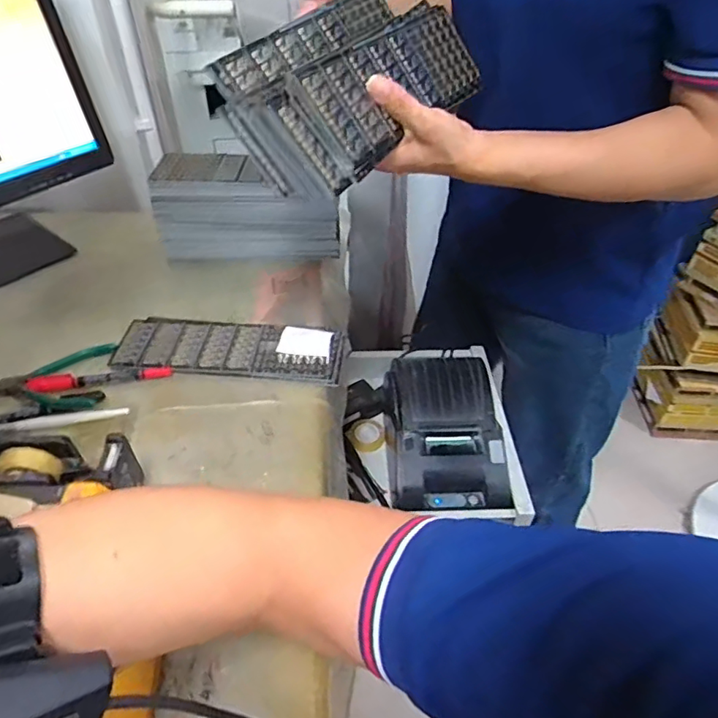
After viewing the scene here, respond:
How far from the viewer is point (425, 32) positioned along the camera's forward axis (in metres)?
0.505

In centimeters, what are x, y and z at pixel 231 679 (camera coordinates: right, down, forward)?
(-8.6, 21.5, 37.0)

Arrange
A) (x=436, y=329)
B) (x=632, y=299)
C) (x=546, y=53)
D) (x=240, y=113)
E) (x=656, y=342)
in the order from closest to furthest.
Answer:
(x=240, y=113) < (x=546, y=53) < (x=632, y=299) < (x=436, y=329) < (x=656, y=342)

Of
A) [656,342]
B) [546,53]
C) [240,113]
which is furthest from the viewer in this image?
[656,342]

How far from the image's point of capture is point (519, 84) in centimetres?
54.5

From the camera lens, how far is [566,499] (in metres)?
0.871

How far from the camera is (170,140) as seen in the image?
1015 mm

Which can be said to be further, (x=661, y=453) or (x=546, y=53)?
(x=661, y=453)

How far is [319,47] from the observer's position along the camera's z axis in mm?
481

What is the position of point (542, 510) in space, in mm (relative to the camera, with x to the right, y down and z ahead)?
(300, 249, 904)

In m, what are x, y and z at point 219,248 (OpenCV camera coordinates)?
(-0.178, -0.141, 0.704)

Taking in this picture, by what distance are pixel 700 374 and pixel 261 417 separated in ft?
3.898

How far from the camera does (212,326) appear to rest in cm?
61.3

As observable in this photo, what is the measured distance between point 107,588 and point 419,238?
1.071 m

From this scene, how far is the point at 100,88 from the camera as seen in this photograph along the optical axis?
773mm

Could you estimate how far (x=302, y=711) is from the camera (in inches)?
13.92

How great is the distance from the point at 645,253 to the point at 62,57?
2.362 feet

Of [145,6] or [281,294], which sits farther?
[145,6]

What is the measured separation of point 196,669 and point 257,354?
0.302 meters

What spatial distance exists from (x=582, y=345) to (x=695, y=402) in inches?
35.91

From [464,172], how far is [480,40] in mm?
176

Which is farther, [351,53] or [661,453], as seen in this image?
[661,453]

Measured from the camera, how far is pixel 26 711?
0.642 feet
